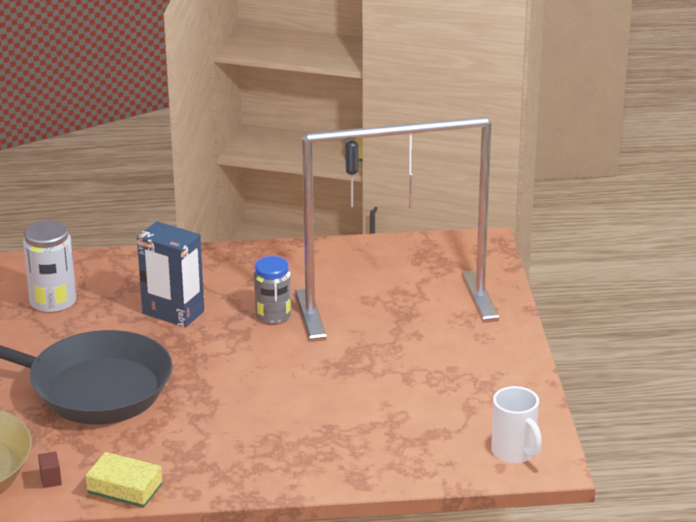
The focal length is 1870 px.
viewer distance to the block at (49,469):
293 cm
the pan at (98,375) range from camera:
320 cm
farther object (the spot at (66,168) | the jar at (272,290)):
the spot at (66,168)
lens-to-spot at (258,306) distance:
333 cm
